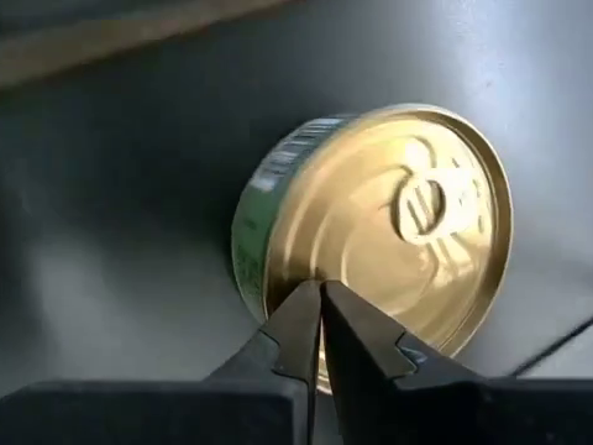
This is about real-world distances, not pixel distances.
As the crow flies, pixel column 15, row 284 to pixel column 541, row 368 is 0.23 m.
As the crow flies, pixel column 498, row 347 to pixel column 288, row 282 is 0.13 m.
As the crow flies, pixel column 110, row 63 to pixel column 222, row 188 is 0.04 m.
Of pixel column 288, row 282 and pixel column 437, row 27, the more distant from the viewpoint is pixel column 437, row 27.
